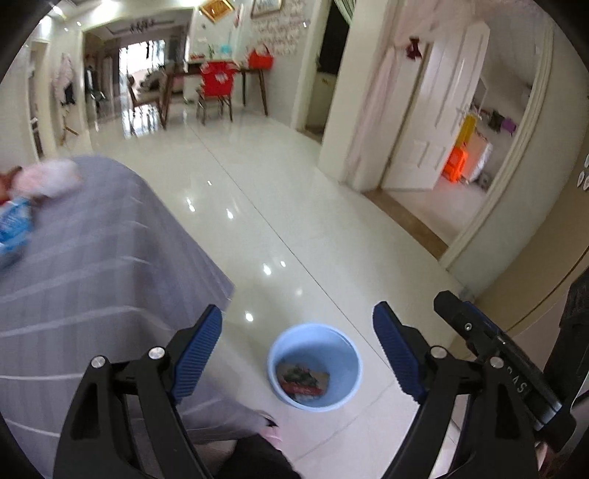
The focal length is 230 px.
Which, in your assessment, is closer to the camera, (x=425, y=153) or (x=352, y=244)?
(x=352, y=244)

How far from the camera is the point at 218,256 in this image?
3.362ft

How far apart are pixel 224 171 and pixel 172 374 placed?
5.582 feet

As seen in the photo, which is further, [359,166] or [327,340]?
[359,166]

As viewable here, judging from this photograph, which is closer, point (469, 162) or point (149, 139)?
point (149, 139)

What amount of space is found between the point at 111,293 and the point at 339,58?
298.6 cm

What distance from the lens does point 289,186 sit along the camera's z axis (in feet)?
5.094

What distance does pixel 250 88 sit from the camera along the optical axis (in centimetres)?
282.2

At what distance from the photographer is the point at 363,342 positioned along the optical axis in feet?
2.781

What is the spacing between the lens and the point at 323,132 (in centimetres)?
260.7

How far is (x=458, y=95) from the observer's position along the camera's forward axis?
1.230m

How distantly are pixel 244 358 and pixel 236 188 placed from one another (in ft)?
3.542

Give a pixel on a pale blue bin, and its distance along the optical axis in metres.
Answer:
[315, 367], 0.704 metres

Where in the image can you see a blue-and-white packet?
(15, 225)

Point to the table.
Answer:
(92, 265)

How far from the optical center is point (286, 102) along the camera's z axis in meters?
2.391

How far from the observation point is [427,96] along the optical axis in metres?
1.186

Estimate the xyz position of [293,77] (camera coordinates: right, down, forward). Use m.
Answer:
(-0.032, -1.988, 2.114)

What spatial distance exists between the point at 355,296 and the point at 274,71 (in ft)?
9.572

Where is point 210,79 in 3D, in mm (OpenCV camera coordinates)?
(-958, -1875, 1884)

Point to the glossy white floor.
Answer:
(295, 206)
